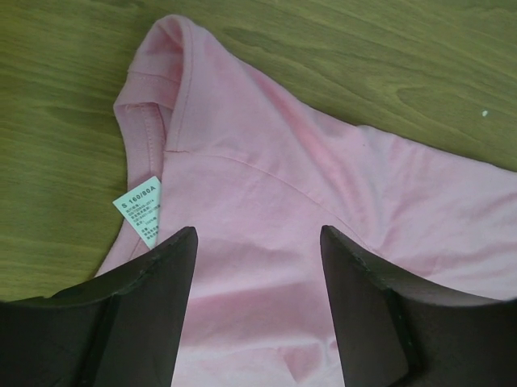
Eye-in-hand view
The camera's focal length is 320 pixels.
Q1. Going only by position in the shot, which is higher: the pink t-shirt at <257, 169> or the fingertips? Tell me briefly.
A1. The pink t-shirt at <257, 169> is higher in the shot.

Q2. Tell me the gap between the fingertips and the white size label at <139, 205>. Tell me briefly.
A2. The white size label at <139, 205> lies roughly 9.3 cm from the fingertips.

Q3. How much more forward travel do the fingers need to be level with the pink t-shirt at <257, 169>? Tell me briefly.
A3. The axial distance from the jaws to the pink t-shirt at <257, 169> is 7.0 cm.

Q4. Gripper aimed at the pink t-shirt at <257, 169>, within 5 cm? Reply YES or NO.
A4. YES

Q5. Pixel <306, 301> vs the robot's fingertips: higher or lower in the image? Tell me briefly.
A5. In the image, pixel <306, 301> appears lower than the robot's fingertips.

